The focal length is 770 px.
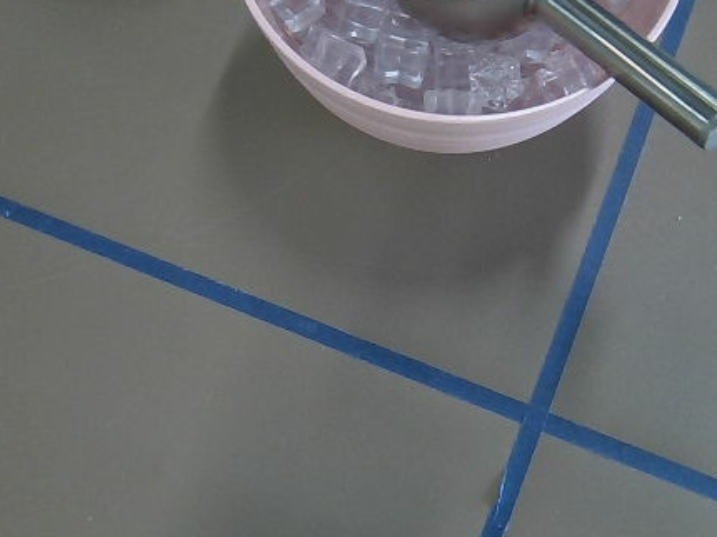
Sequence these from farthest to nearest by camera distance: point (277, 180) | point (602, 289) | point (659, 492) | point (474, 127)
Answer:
1. point (277, 180)
2. point (602, 289)
3. point (659, 492)
4. point (474, 127)

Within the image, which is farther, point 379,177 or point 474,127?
point 379,177

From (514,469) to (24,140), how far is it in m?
0.304

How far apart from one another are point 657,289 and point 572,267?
4.3 centimetres

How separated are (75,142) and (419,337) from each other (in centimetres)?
20.9

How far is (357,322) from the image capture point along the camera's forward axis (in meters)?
0.381

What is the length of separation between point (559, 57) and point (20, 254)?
0.923ft

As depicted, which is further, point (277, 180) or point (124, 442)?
point (277, 180)

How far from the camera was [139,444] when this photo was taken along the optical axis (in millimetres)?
369

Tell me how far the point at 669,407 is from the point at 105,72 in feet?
1.117

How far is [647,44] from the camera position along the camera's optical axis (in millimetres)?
296

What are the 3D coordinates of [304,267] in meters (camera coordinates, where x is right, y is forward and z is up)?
(-0.027, 0.391, 0.000)

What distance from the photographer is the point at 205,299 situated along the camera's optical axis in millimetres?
389

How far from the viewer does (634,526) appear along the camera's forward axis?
34.6 centimetres

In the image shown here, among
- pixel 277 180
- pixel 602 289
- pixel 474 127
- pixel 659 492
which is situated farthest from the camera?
pixel 277 180

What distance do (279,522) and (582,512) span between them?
0.463 ft

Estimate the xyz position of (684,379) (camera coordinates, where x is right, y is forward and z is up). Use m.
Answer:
(0.158, 0.365, -0.054)

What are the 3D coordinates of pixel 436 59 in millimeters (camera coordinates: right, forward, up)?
(36, 361, 97)

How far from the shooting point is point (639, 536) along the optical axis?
345mm

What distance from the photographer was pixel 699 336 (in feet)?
1.217

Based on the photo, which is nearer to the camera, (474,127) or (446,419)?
(474,127)

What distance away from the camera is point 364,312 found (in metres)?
0.383

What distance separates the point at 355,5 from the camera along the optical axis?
0.375 metres
